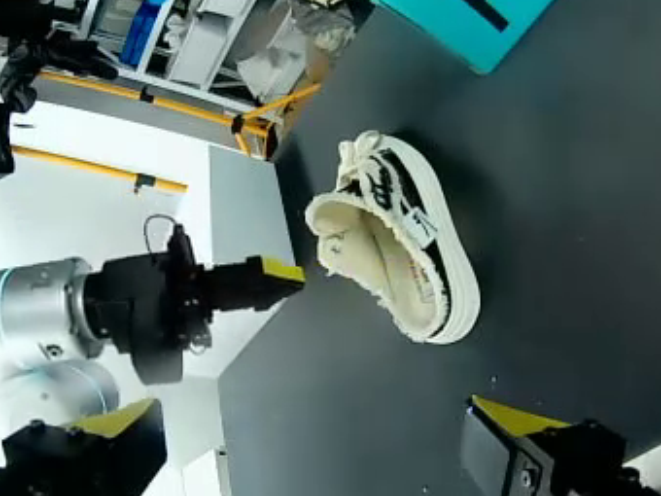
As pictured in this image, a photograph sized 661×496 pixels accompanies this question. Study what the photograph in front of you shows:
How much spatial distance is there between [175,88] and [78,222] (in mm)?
1042

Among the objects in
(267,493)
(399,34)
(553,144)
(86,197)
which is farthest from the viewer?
(86,197)

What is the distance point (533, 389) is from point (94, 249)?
1920mm

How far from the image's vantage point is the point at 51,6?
7.341ft

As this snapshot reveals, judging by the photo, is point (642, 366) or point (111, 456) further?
point (642, 366)

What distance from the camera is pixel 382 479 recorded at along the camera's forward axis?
1.300 feet

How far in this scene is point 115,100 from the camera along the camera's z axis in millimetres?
2122

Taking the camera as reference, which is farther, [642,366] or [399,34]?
[399,34]

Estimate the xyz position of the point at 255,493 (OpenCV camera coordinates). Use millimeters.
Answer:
(-129, 429, 617)

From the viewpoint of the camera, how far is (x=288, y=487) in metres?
0.538

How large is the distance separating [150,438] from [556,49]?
422mm

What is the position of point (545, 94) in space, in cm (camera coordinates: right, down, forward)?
(20.0, -14.4, 32.4)

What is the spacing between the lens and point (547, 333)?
0.289 metres

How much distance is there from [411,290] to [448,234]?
0.208ft

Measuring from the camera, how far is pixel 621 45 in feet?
0.838

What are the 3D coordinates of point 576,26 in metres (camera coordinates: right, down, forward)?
(0.234, -0.212, 0.295)

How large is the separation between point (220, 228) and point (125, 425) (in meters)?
0.533

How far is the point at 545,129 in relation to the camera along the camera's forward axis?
1.054 ft

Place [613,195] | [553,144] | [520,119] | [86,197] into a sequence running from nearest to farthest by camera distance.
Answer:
[613,195]
[553,144]
[520,119]
[86,197]

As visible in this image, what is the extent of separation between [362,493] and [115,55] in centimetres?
278.7

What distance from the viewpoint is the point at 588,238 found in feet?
0.898

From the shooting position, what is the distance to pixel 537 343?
294mm

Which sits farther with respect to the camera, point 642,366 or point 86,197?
point 86,197
